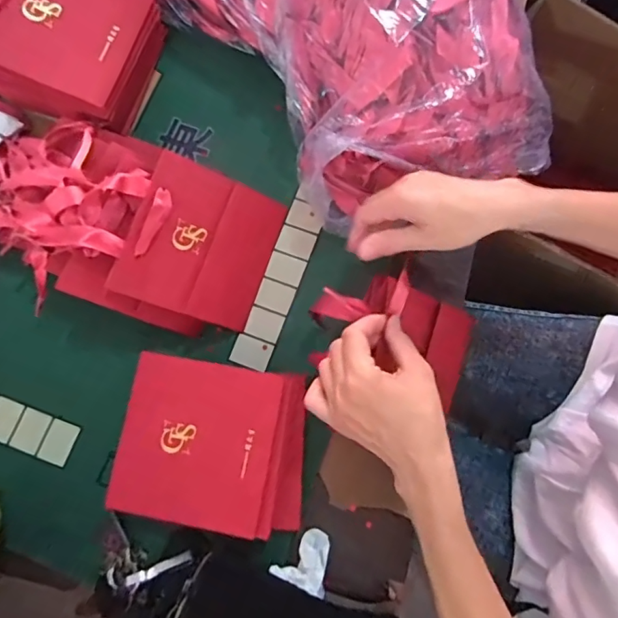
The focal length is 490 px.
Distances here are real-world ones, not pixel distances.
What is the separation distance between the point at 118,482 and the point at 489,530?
36.2 cm

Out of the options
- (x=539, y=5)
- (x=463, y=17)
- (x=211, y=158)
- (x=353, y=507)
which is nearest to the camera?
(x=463, y=17)

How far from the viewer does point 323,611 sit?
18.67 inches

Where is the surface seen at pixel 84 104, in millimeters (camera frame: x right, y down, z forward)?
(-226, -210, 497)

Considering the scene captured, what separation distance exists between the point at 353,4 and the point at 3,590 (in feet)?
2.050

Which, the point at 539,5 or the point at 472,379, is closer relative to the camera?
the point at 472,379

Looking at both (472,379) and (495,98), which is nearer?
(495,98)

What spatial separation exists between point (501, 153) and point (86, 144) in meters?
0.405

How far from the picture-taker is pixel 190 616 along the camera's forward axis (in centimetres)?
46.6

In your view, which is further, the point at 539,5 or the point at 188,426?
the point at 539,5

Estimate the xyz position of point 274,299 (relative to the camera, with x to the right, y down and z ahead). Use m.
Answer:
(-0.035, -0.013, 0.523)

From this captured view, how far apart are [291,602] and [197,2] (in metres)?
0.598

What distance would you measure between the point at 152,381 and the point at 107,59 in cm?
33.0

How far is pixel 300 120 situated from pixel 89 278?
0.247 m

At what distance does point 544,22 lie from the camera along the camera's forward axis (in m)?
0.650

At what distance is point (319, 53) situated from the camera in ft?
1.518

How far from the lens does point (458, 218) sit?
1.256 ft

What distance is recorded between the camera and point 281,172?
53.4 cm

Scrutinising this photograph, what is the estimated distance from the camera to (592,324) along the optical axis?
0.535 m

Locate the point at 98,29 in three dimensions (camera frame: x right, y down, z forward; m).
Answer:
(-0.215, -0.289, 0.493)

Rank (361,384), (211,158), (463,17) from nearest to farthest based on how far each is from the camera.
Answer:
(361,384), (463,17), (211,158)

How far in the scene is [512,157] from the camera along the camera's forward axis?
1.480ft

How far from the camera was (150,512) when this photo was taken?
0.474m
